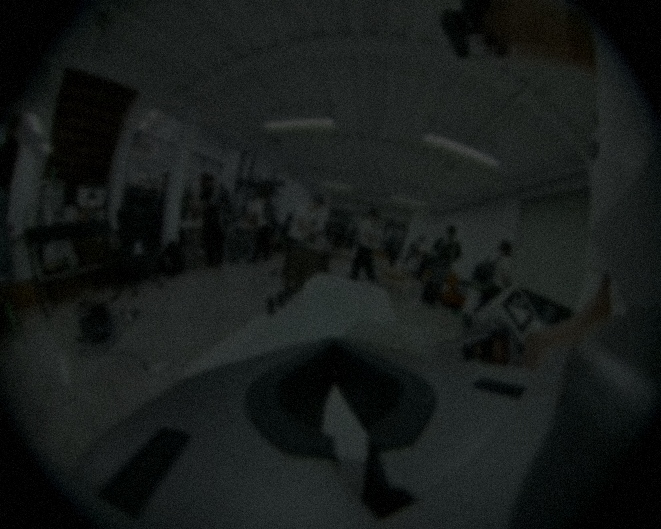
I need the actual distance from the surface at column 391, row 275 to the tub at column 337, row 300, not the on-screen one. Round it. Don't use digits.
two hundred seven centimetres
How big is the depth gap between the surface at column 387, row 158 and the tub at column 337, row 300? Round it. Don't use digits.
one hundred thirty-nine centimetres
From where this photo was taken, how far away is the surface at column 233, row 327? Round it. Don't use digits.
one hundred thirty-two centimetres
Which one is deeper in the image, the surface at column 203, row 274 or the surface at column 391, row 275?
the surface at column 391, row 275
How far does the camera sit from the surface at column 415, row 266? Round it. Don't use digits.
five hundred sixteen centimetres
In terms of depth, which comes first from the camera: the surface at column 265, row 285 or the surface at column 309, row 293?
the surface at column 309, row 293
